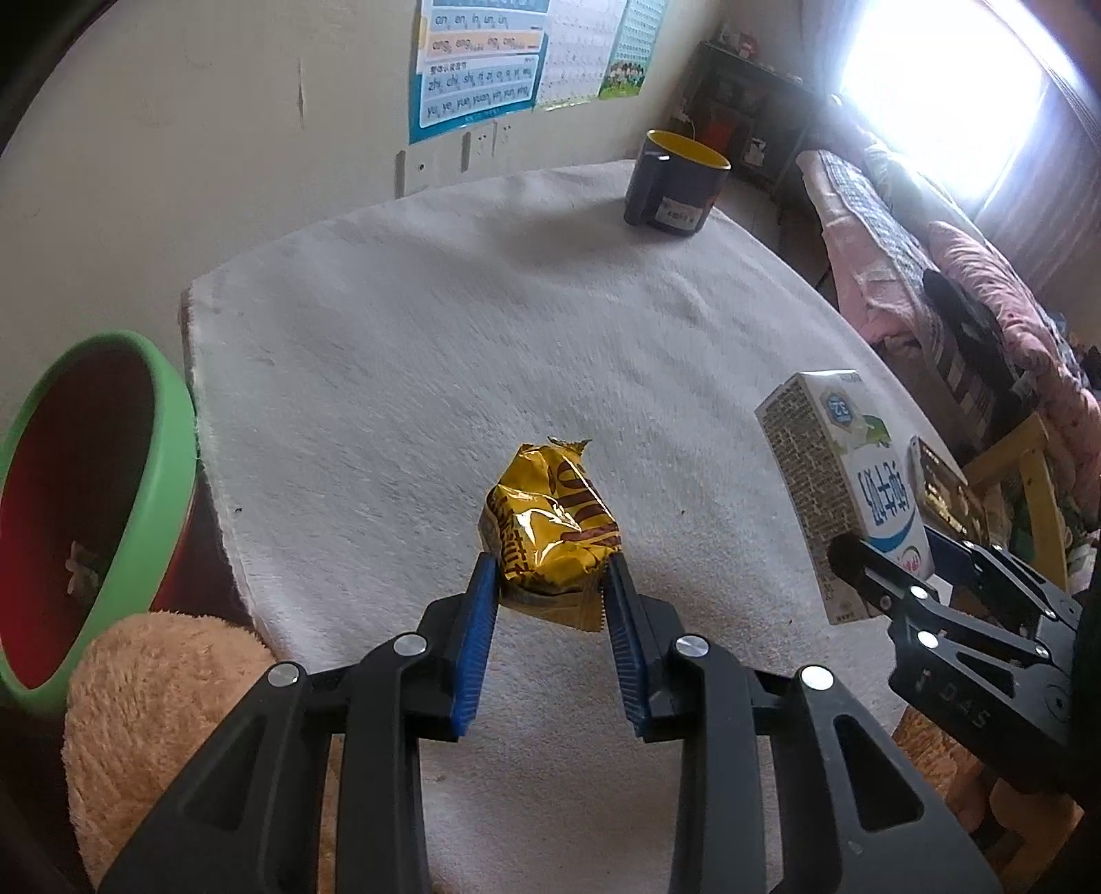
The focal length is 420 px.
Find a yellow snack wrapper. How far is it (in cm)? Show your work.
Position in the image: (548, 526)
Opposite edges: (481, 513), (620, 543)
Apparent size = √((620 - 481)² + (543 - 513)²) = 142 px
Actual size ≈ 4.5 cm
Distance from the camera = focal length × actual size / apparent size = 420 × 4.5 / 142 = 13.3 cm
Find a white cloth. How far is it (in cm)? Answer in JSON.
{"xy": [372, 361], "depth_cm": 21.4}
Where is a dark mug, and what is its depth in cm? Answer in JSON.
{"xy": [678, 178], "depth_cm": 29.4}
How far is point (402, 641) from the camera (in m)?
0.078
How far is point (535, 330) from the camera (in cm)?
24.7
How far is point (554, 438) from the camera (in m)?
0.213
